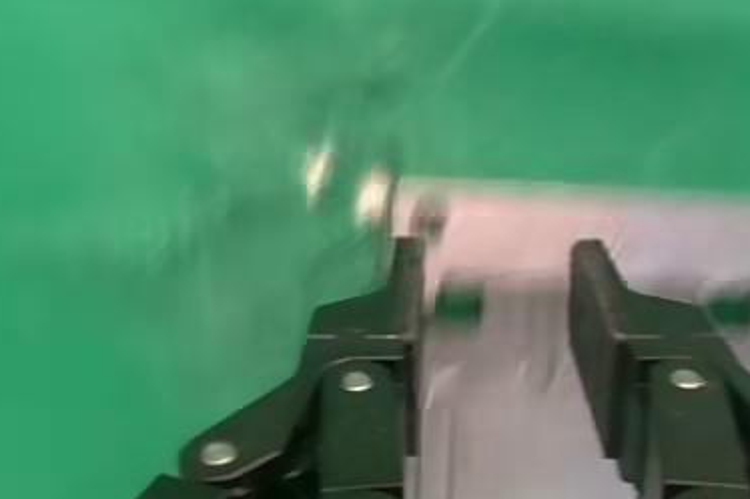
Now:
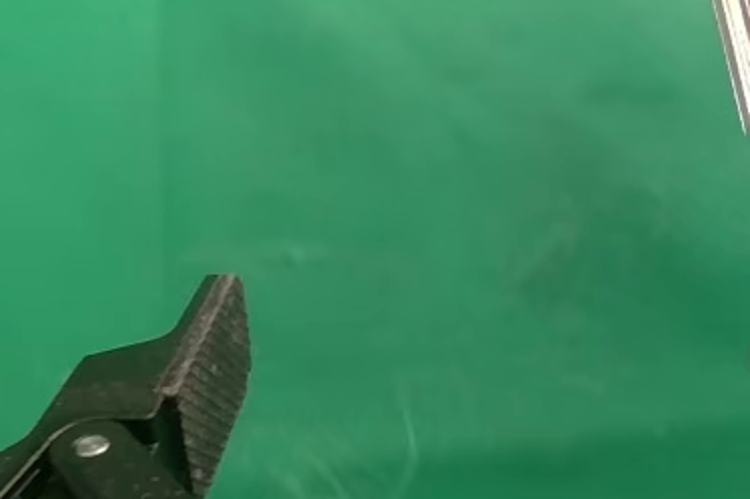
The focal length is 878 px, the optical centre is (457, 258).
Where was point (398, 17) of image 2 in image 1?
out of view
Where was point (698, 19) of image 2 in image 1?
out of view
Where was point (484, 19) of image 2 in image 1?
out of view
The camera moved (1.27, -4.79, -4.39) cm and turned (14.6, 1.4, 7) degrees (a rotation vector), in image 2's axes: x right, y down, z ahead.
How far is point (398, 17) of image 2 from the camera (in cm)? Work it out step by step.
Same point in image 1: out of view, so can't triangulate
Depth ≈ 36.1 cm
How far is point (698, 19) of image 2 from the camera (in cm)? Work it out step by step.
Same point in image 1: out of view, so can't triangulate
Depth ≈ 38.4 cm
